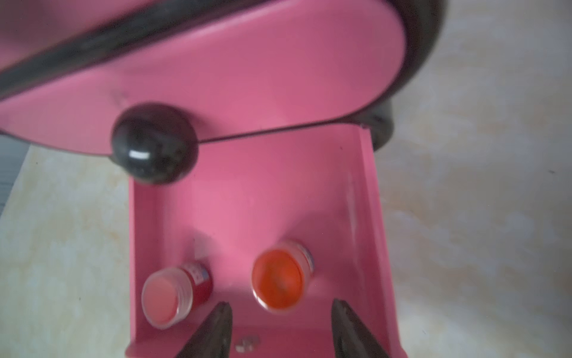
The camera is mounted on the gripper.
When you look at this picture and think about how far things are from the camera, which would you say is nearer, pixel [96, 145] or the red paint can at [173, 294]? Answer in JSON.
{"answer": "pixel [96, 145]"}
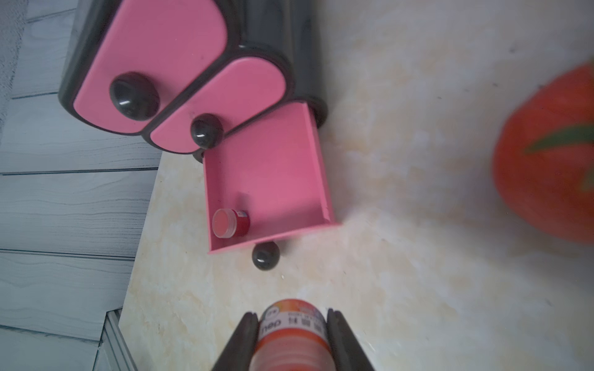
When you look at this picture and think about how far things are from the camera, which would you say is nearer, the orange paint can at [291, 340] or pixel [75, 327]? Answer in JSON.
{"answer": "orange paint can at [291, 340]"}
